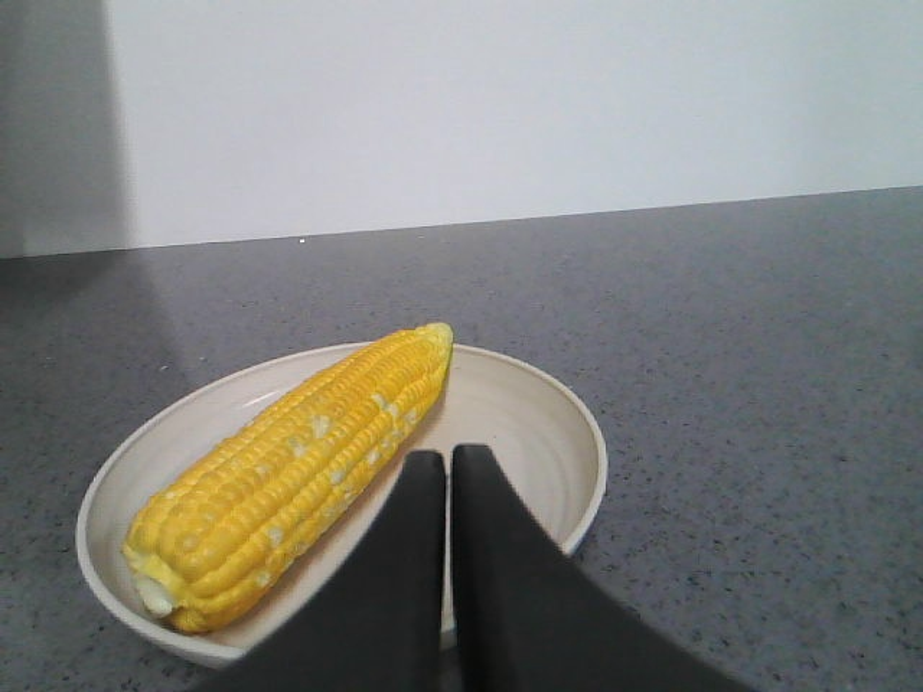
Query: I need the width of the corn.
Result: 4.7 centimetres
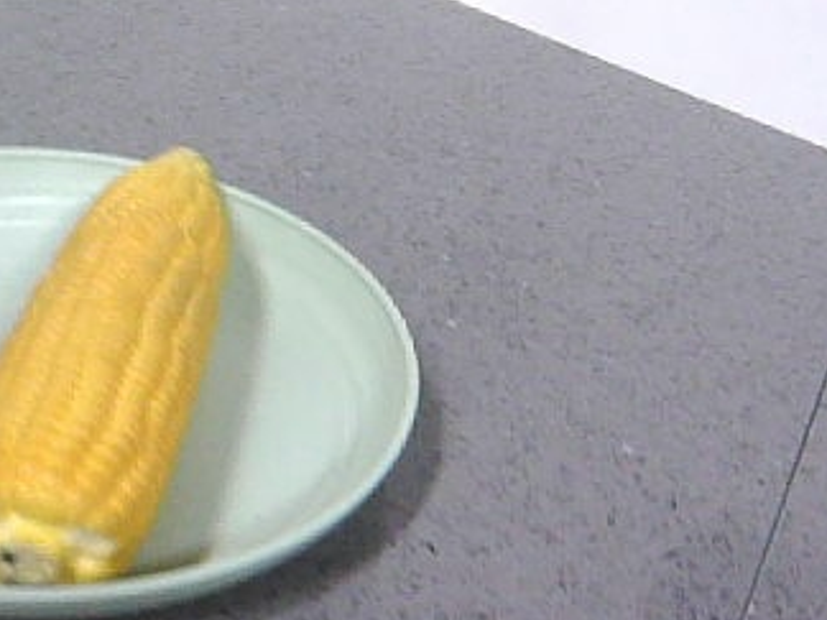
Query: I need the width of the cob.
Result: 4.6 centimetres
